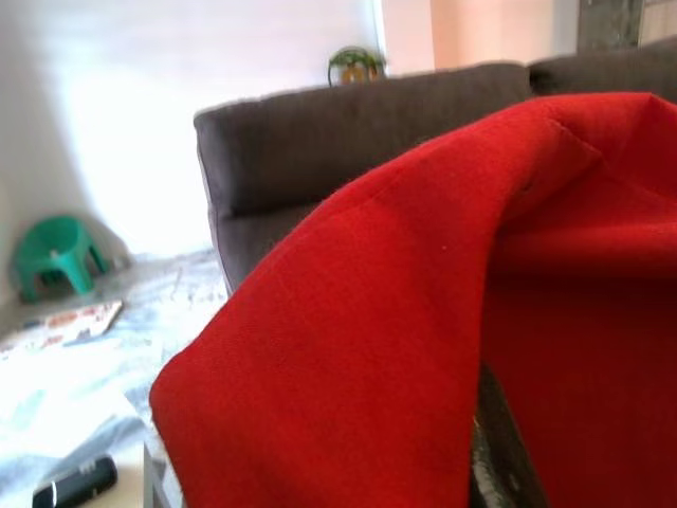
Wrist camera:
**Question:** Give the depth of the spot at x=349, y=270 relative to the camera. Tell me briefly.
**Answer:** Depth: 6.4 centimeters.

**Question:** Between the spot at x=87, y=490 and the spot at x=541, y=147, what's closest to the camera? Tell me briefly.
**Answer:** The spot at x=541, y=147, it seems.

**Question:** Estimate how far from the lens the spot at x=486, y=489 is. Tell me briefly.
**Answer:** Close to 6.1 centimeters.

**Question:** What's the camera's distance to the spot at x=382, y=229? Tell me briefly.
**Answer:** Roughly 6.7 centimeters.

